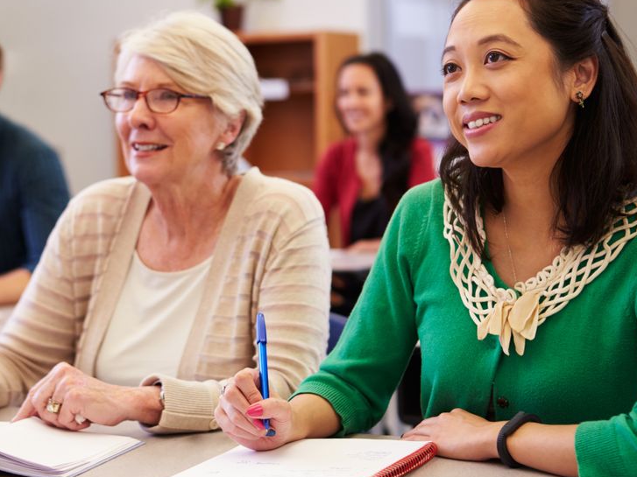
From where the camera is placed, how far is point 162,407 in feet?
5.76

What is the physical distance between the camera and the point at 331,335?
7.29 ft

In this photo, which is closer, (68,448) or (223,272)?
(68,448)

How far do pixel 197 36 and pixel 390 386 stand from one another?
0.83m

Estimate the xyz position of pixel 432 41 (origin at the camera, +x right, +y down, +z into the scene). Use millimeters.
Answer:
(719, -1244, 6840)

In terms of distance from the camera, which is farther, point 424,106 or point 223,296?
point 424,106

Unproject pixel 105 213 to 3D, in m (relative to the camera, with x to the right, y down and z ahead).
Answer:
(-0.45, -0.05, 2.26)

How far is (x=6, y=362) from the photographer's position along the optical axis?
2111 millimetres

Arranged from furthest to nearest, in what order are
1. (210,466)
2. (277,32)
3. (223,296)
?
(277,32), (223,296), (210,466)

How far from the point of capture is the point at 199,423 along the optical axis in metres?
1.76

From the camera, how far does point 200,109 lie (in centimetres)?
218

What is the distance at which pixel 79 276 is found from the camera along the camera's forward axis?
86.8 inches

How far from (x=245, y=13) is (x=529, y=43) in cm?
537

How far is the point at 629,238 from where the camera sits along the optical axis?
5.13 ft

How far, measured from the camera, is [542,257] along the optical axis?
1650 mm

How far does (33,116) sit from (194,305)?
5.23m

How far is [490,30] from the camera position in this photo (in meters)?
1.57

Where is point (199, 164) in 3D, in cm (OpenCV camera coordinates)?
(-24, -15, 219)

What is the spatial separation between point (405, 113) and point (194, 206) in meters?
2.96

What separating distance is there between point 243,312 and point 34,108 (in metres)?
5.34

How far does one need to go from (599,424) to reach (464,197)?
47 centimetres

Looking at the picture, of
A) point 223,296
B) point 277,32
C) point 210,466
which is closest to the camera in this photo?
point 210,466
